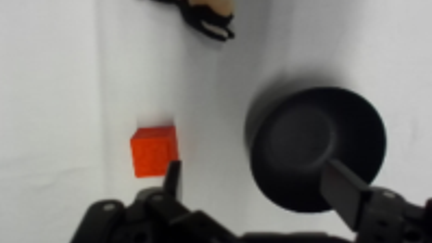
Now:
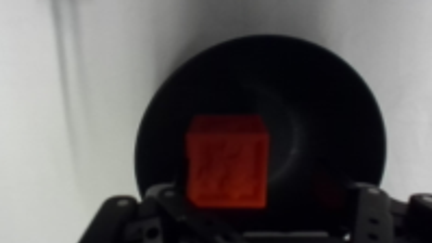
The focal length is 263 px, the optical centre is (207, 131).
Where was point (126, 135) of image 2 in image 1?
[229, 130]
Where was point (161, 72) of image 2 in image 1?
[255, 95]
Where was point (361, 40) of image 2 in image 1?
[375, 83]
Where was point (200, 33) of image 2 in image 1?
[282, 73]
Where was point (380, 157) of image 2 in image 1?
[381, 152]
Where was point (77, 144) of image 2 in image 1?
[198, 134]
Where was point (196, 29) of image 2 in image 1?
[279, 71]
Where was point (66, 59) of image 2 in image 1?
[200, 84]
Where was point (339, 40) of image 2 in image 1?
[362, 82]
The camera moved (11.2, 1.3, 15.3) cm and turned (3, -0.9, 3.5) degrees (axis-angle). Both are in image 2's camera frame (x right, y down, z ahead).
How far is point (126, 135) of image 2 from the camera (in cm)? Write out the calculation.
In image 1: (229, 130)
Lens distortion: small
Corrected for the turn = (229, 130) rotated by (-3, 0.9, -3.5) degrees = (234, 142)
Disparity in x = 234 - 126 = 108 px
Pixels from centre = 234 - 207 = 27 px
Depth = (focal length * move right - pixels from centre * move ahead) / disparity = (263 * 11.2 - 27 * 15.3) / 108 = (2945.6 - 413.1) / 108 = 2532.5 / 108 = 23.4 cm
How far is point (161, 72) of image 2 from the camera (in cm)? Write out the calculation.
In image 1: (255, 95)
Lens distortion: small
Corrected for the turn = (255, 95) rotated by (-3, 0.9, -3.5) degrees = (257, 106)
Disparity in x = 257 - 161 = 96 px
Pixels from centre = 257 - 207 = 50 px
Depth = (focal length * move right - pixels from centre * move ahead) / disparity = (263 * 11.2 - 50 * 15.3) / 96 = (2945.6 - 765) / 96 = 2180.6 / 96 = 22.7 cm
